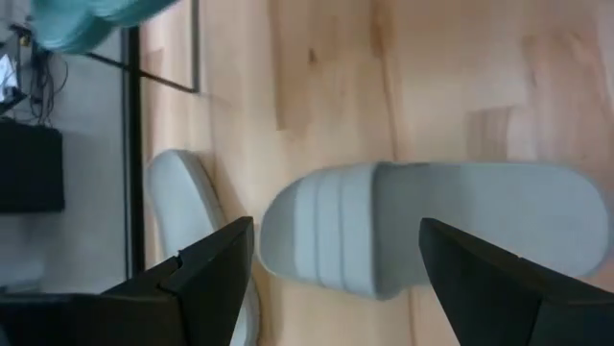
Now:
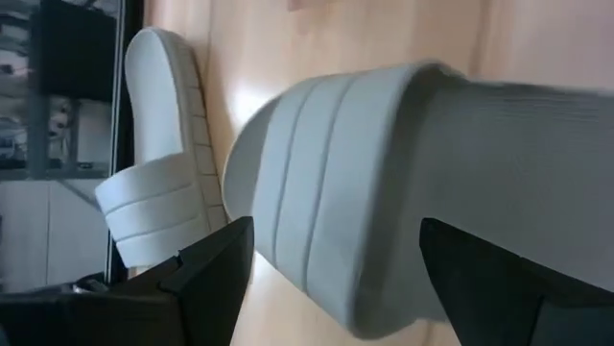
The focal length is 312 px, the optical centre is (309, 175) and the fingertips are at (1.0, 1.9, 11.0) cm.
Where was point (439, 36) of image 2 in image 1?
[374, 142]
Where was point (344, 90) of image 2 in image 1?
[342, 176]
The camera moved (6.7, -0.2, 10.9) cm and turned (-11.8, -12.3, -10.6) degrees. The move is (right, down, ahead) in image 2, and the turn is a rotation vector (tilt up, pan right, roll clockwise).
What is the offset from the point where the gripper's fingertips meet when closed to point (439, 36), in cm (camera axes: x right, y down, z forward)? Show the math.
Match in image 1: (374, 142)
Lens distortion: small
Corrected for the turn = (374, 142) rotated by (11.8, 12.3, 10.6) degrees = (465, 91)
Shift in y = 91 − 36 = 55 px
Pixels from centre = 91 − 175 = -84 px
Depth = (focal length × move down − pixels from centre × move ahead) ÷ shift = (312 × (-0.2) − (-84) × 10.9) ÷ 55 = (-62.4 − (-915.6)) ÷ 55 = 853.2 ÷ 55 = 15.5 cm
Right of the camera = (x − centre x) × depth ÷ focal length = (439 − 309) × 15.5 ÷ 312 = 6.5 cm
Down from the camera = (y − centre y) × depth ÷ focal length = (36 − 175) × 15.5 ÷ 312 = -6.9 cm
Offset = (right, down, depth) − fingertips = (6.5, -6.9, 15.5) − (1.0, 1.9, 11.0) = (5.5, -8.8, 4.5) cm
Is that point where the fingertips would close? no
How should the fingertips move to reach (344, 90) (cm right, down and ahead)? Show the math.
Match in image 1: (342, 176)
Lens distortion: small
Corrected for the turn = (342, 176) rotated by (11.8, 12.3, 10.6) degrees = (419, 123)
Shift in x = 419 − 344 = 75 px
Pixels from centre = 419 − 309 = 110 px
Depth = (focal length × move right − pixels from centre × move ahead) ÷ shift = (312 × 6.7 − 110 × 10.9) ÷ 75 = (2090.4 − 1199) ÷ 75 = 891.4 ÷ 75 = 11.9 cm
Right of the camera = (x − centre x) × depth ÷ focal length = (344 − 309) × 11.9 ÷ 312 = 1.3 cm
Down from the camera = (y − centre y) × depth ÷ focal length = (90 − 175) × 11.9 ÷ 312 = -3.2 cm
Offset = (right, down, depth) − fingertips = (1.3, -3.2, 11.9) − (1.0, 1.9, 11.0) = (0.3, -5.1, 0.9) cm
Is that point where the fingertips would close? no
